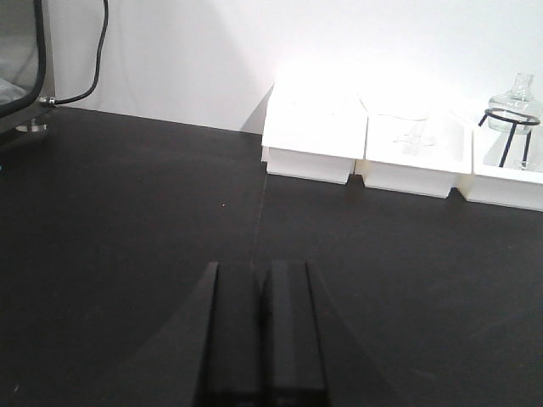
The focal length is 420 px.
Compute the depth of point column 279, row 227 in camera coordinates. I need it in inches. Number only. 20.6
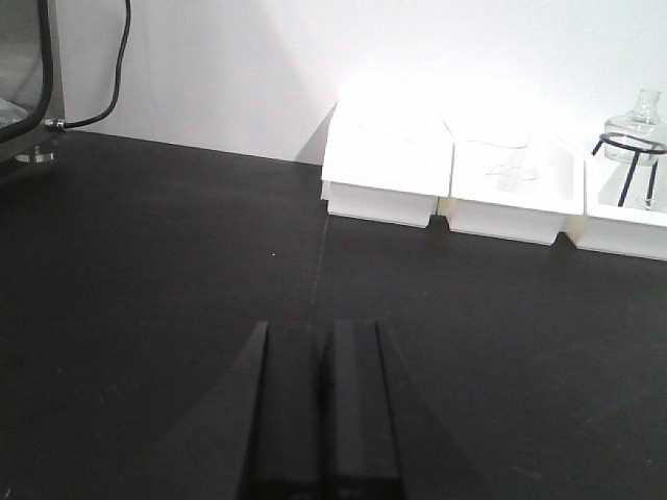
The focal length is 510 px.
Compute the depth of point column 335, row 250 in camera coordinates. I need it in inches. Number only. 22.6
